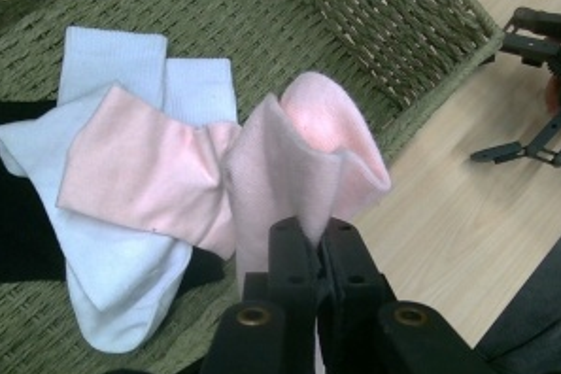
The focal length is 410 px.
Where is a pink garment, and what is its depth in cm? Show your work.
Position in the image: (144, 180)
Opposite edges: (142, 228), (175, 122)
Size in the image = √((175 - 142)² + (228 - 122)²) = 111 px
Actual size ≈ 7.4 cm
Distance from the camera = focal length · actual size / size in the image = 410 · 7.4 / 111 = 27.3 cm
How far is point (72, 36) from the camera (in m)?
0.285
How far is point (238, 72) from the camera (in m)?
0.323
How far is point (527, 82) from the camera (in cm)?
40.3
